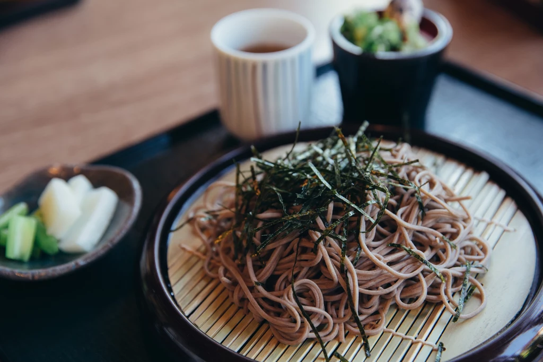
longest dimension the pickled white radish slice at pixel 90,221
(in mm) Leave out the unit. 46
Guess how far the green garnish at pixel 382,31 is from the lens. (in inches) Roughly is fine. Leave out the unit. 19
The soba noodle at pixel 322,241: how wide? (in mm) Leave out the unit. 159
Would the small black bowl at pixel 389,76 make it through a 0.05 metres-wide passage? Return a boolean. false
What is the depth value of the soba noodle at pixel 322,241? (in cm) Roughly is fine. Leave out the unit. 39
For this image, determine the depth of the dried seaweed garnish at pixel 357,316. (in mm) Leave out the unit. 369
